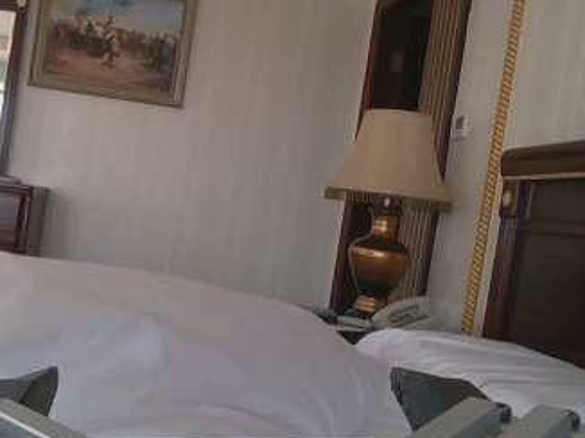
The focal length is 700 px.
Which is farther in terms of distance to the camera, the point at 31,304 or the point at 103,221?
the point at 103,221

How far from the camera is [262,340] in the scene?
684 millimetres

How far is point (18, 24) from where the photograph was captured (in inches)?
132.38

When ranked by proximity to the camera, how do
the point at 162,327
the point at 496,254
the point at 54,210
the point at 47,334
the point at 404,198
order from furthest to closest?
1. the point at 54,210
2. the point at 404,198
3. the point at 496,254
4. the point at 162,327
5. the point at 47,334

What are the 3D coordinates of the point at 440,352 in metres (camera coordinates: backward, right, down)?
(-1.556, 0.310, 0.286)

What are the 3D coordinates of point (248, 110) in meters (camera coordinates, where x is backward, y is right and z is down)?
(-3.670, -0.238, -0.567)

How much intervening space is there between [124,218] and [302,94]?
1132 mm

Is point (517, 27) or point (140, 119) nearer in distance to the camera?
point (517, 27)

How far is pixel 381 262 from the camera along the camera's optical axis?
2.43m

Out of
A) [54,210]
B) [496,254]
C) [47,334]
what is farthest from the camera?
[54,210]

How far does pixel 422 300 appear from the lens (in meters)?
2.27

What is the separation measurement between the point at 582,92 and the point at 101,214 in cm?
238.0

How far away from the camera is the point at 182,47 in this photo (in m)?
3.58

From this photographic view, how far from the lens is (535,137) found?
81.43 inches

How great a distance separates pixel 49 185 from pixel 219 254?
3.109ft

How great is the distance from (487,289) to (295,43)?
1.98 metres

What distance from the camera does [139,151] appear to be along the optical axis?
3.56m

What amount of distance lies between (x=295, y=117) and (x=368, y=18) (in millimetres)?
654

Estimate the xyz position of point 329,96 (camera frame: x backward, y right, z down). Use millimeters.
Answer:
(-3759, 181, -647)

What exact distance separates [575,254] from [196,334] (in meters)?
1.36

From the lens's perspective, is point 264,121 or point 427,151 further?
point 264,121

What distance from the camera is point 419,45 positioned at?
139.55 inches

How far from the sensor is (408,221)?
2.85 meters
